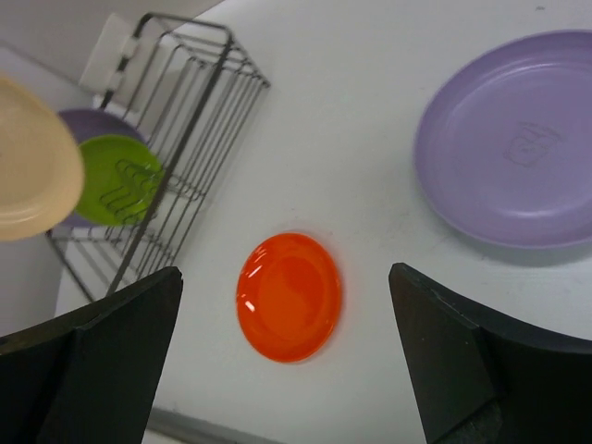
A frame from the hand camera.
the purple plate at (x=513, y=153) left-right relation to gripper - right
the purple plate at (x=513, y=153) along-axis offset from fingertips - 7.1 inches
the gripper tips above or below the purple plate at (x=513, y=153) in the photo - below
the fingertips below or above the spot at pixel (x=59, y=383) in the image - above
